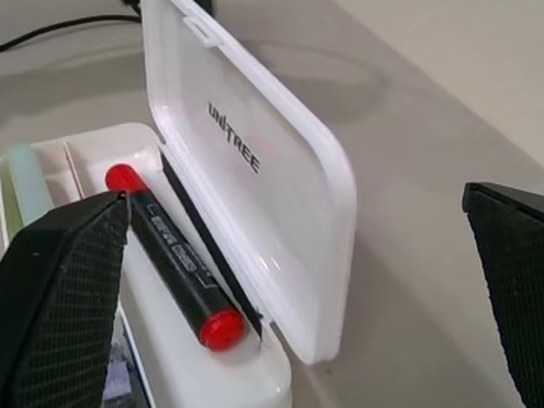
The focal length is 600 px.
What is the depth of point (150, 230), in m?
0.26
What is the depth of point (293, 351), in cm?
20.2
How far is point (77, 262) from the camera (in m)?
0.08
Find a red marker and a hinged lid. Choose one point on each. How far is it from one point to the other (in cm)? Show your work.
Red marker: at (215, 319), depth ≈ 22.0 cm
Hinged lid: at (265, 173), depth ≈ 21.5 cm
Offset across the image ≈ 5.7 cm
Depth offset = 22.0 − 21.5 = 0.5 cm
Total distance = √(offset across the image² + depth offset²) = √(5.7² + 0.5²) = 5.7 cm
